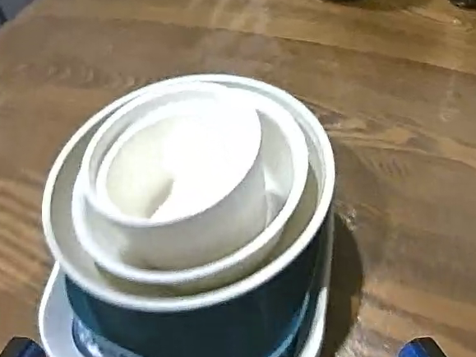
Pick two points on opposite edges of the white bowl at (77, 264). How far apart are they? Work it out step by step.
Physical span ~ 13.6 cm
Opposite edges: (54, 257), (322, 128)
Span in the image = sqrt((322 - 54)**2 + (257 - 128)**2) = 297 px
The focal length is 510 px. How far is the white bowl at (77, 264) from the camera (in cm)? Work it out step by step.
Distance = focal length * physical span / span in the image = 510 * 13.6 / 297 = 23.4 cm
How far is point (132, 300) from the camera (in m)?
0.196
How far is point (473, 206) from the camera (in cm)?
27.2
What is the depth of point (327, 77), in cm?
36.0
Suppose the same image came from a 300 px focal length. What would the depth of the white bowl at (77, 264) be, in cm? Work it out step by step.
Distance = focal length * physical span / span in the image = 300 * 13.6 / 297 = 13.7 cm
